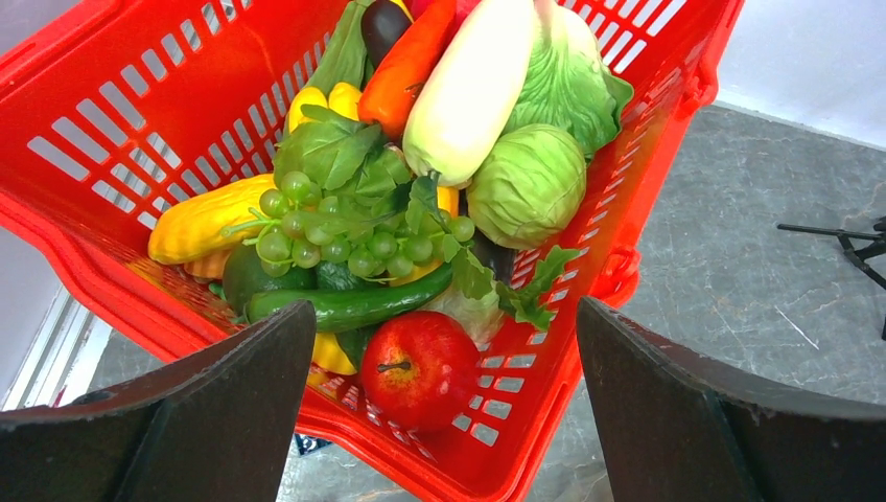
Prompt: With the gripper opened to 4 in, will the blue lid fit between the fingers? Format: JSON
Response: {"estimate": null}

